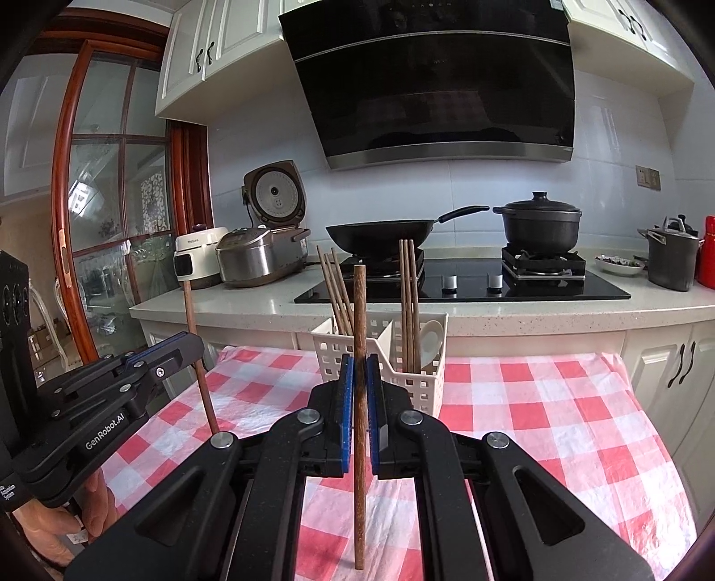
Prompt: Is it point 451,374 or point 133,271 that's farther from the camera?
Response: point 133,271

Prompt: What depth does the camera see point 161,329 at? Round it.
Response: 80 cm

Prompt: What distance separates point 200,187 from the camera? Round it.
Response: 120 cm

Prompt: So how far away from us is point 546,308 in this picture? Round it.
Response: 43 cm

